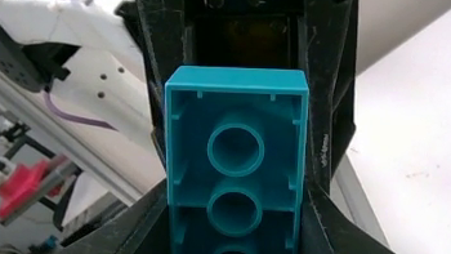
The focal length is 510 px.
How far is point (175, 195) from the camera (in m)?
0.12
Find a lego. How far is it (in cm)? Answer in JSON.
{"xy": [236, 121], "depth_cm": 11.2}
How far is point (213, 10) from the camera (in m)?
0.20
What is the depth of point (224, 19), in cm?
20.5
